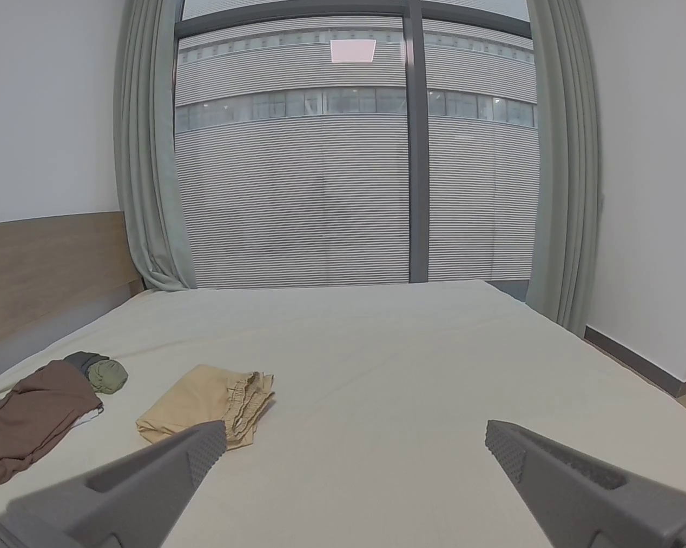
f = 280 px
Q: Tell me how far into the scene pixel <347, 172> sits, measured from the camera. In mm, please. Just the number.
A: 1512
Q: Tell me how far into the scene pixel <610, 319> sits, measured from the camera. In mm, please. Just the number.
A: 1225
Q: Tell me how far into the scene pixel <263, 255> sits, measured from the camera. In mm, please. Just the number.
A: 1592
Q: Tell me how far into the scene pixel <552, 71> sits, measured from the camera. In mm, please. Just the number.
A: 1130
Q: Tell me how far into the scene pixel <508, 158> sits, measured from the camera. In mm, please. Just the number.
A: 1397
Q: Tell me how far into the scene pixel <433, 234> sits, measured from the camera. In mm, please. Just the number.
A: 1496
